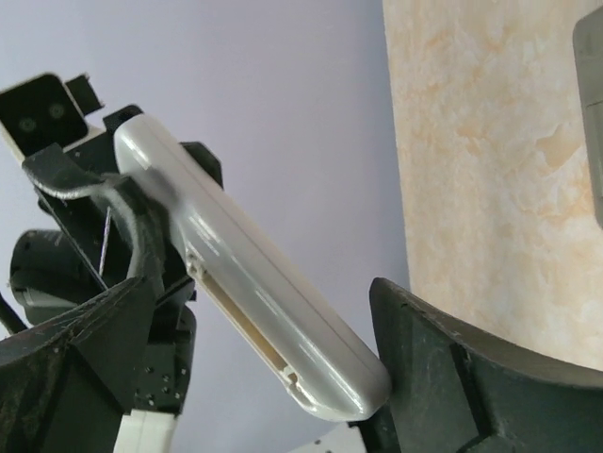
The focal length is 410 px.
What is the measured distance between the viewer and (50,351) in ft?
0.25

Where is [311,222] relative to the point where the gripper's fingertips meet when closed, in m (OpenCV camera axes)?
(0.031, -0.028, 0.545)

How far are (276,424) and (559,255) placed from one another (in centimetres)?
57.1

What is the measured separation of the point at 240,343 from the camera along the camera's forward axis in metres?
0.70

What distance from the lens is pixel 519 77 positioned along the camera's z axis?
34.8 centimetres

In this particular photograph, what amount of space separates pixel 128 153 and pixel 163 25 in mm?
584

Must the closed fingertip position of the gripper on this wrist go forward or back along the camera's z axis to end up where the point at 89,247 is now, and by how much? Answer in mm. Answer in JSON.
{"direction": "forward", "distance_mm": 43}

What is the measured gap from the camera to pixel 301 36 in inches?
25.75

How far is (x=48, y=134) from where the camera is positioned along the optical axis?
229 mm

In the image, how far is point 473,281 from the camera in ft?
1.54

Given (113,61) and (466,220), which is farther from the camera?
(113,61)

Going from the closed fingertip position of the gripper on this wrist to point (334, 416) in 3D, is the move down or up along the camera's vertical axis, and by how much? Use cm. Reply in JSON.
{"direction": "down", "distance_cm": 3.8}

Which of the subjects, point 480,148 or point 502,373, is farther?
point 480,148

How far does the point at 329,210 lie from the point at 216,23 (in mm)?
351

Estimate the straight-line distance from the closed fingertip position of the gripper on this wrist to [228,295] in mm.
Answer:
16

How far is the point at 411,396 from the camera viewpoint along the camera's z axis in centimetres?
11.0

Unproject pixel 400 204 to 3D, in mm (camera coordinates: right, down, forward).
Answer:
(167, -37, 706)

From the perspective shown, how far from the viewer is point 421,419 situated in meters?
0.10

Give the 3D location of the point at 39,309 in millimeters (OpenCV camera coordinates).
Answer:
(-186, 59, 273)

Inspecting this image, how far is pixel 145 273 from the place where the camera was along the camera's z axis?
0.507 feet

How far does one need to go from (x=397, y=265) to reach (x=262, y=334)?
0.61 metres

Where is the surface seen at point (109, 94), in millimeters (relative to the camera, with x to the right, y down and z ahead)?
(-306, -210, 626)

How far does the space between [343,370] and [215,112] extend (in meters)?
0.60

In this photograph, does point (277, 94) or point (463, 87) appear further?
point (277, 94)

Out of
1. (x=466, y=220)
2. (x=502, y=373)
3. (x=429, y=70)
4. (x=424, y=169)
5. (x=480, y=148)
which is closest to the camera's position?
(x=502, y=373)

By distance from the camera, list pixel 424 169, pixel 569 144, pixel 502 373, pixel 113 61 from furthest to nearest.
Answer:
pixel 113 61
pixel 424 169
pixel 569 144
pixel 502 373

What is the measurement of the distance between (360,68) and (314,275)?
349 millimetres
